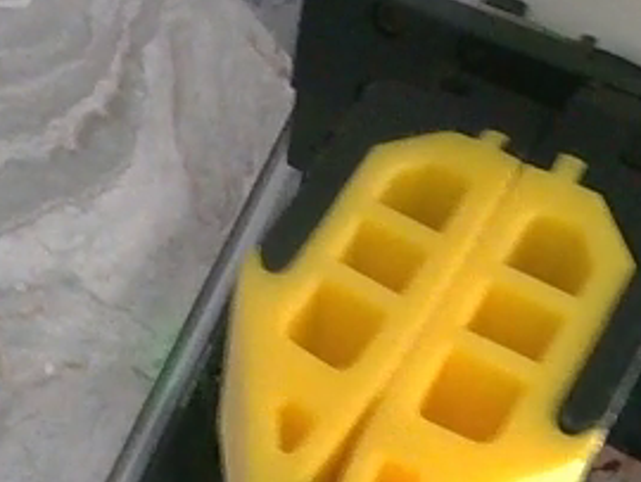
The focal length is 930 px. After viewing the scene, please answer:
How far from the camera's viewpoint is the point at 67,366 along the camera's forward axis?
1.477ft

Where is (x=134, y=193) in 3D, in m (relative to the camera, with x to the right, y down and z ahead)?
(-0.103, -0.026, 0.516)

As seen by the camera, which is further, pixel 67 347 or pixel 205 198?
pixel 205 198

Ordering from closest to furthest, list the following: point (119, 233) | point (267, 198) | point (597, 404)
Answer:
point (597, 404) < point (119, 233) < point (267, 198)

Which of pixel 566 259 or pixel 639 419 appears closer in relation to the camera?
pixel 566 259

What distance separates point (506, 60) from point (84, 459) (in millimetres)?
352

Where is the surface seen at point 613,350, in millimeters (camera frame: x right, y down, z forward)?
(37, 14, 116)

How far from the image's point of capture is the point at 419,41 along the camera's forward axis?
0.154 m

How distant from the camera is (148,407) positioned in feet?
1.575

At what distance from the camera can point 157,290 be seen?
0.508 meters

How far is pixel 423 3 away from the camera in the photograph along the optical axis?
0.154m

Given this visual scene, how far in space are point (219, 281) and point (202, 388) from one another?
0.234 feet

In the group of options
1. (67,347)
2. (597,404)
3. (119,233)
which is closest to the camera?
(597,404)

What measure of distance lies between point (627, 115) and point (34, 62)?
0.411 meters

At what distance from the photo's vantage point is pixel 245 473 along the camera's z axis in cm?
11.1

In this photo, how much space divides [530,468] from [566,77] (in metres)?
0.066

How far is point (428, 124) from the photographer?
13.9 centimetres

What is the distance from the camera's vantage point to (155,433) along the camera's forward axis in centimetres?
47.8

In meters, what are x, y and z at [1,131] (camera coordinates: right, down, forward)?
(-0.159, -0.054, 0.462)

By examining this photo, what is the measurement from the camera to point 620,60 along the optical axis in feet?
0.506

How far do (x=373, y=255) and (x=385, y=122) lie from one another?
22mm

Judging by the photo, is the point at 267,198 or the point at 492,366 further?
the point at 267,198

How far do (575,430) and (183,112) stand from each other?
0.482m
